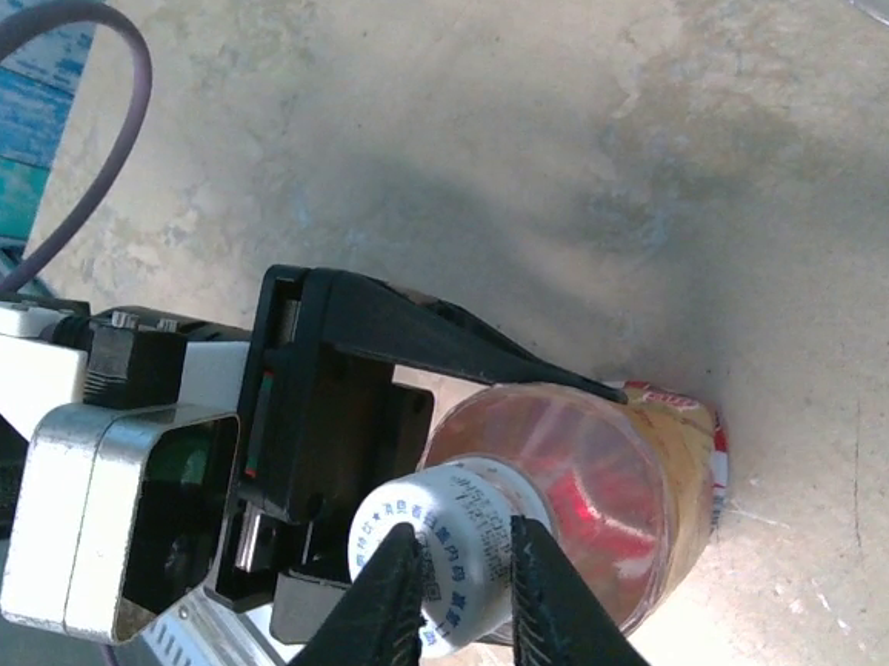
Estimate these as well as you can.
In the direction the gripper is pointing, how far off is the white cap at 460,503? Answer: Approx. 7 millimetres
